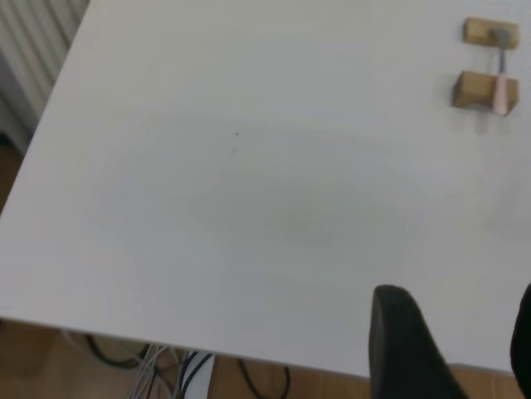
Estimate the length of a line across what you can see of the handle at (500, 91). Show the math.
Physical span ≈ 4.8 cm
Endpoints: (500, 73), (500, 115)
Apparent span = 115 − 73 = 42 px
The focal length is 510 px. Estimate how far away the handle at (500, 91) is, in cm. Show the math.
Distance = focal length × physical span / apparent span = 510 × 4.8 / 42 = 58.3 cm
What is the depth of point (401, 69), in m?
0.592
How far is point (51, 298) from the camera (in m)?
0.477
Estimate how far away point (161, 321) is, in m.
0.469
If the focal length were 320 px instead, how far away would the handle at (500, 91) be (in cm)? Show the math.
Distance = focal length × physical span / apparent span = 320 × 4.8 / 42 = 36.6 cm
